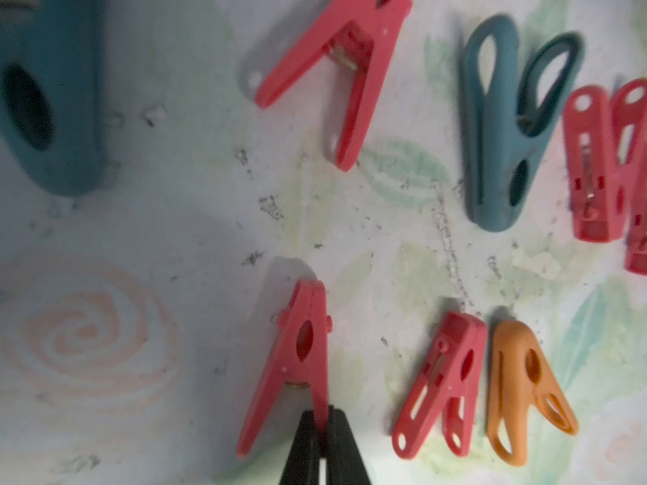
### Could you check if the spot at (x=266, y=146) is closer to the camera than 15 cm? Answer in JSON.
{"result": true}

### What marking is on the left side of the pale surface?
There is a faint, pinkish-orange swirl on it.

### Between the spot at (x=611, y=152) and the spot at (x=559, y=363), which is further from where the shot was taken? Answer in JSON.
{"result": "spot at (x=559, y=363)"}

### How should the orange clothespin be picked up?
Grip it gently across its sides so that it doesn't slip or spring open.

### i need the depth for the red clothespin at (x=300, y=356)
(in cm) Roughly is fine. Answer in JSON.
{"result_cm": 8}

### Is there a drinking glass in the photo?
No, there is no drinking glass in view.

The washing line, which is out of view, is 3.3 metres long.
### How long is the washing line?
3.3 metres

